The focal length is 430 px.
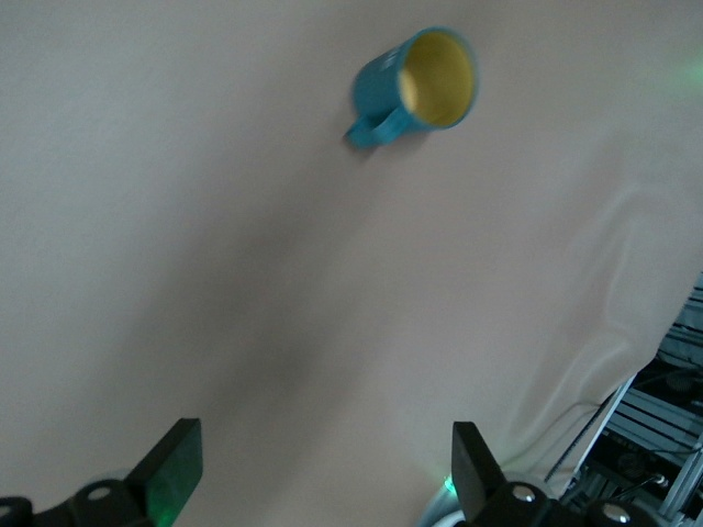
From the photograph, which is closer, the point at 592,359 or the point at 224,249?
the point at 224,249

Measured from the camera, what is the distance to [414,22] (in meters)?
0.442

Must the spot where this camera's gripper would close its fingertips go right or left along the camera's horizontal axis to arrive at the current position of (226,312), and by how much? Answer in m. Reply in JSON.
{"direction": "left", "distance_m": 0.112}

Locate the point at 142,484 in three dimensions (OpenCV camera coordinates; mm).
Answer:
(-57, 58, 113)

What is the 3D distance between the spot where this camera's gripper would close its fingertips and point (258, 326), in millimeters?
271

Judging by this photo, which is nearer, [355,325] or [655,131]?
[355,325]

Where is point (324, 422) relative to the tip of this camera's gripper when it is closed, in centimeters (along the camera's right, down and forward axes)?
(-2.3, 11.0, 30.9)

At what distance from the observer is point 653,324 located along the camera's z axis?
73.2 cm

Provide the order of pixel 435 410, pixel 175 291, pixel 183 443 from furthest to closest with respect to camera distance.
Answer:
1. pixel 435 410
2. pixel 175 291
3. pixel 183 443

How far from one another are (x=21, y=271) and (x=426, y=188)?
38.5 cm

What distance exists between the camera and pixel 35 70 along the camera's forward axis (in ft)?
1.027

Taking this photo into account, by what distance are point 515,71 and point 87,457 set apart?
23.86 inches

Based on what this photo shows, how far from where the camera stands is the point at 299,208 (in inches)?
16.52

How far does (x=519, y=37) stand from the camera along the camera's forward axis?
1.652ft

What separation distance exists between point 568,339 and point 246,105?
552mm

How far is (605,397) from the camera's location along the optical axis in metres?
0.705

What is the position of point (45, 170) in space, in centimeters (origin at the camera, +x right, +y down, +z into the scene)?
(-23.9, -7.5, 32.5)

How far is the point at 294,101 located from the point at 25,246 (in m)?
0.254

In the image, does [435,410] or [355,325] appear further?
[435,410]

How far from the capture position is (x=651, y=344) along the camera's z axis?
74.0 centimetres

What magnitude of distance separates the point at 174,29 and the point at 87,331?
0.262m

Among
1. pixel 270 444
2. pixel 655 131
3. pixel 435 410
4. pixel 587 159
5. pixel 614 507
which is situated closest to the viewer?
pixel 614 507

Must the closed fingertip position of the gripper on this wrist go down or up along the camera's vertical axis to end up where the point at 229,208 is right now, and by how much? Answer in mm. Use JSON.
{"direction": "up", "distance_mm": 117}

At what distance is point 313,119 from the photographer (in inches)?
16.19

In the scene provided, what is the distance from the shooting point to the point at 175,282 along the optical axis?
0.380 metres

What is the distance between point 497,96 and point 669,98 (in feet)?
1.152

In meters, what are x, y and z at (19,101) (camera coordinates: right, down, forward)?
(-0.248, -0.123, 0.312)
